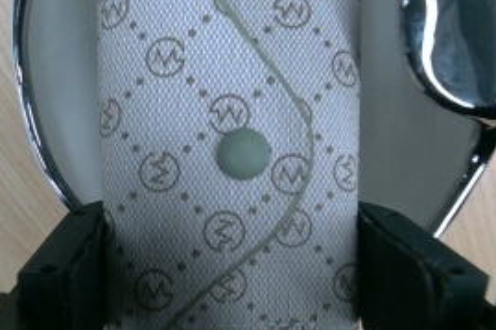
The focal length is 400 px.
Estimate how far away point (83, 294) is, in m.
0.07
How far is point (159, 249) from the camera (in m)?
0.07
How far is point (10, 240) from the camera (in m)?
0.18
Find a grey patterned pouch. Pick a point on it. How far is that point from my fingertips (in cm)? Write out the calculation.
Where the fingertips would meet: pixel (226, 233), depth ~ 11.2 cm
Grey patterned pouch: pixel (229, 166), depth ~ 7.3 cm
Ahead = object depth - fingertip depth = 7.3 - 11.2 = -3.9 cm
Right of the fingertips ~ -0.3 cm
Down from the fingertips ~ -1.5 cm
Distance = sqrt(ahead**2 + right**2 + down**2) = sqrt((-3.9)**2 + (-0.3)**2 + (-1.5)**2) = 4.2 cm
